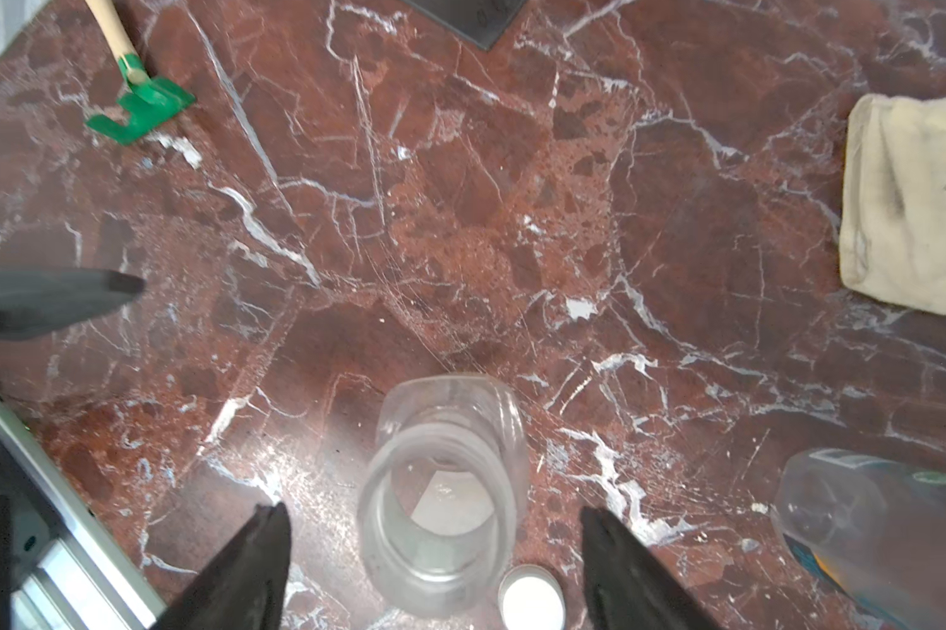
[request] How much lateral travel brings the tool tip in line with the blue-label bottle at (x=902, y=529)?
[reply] 21.3 centimeters right
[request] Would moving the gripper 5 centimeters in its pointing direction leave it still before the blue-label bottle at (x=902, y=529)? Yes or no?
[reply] yes
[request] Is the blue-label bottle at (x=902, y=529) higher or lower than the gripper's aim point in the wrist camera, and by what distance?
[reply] 9.3 centimeters down
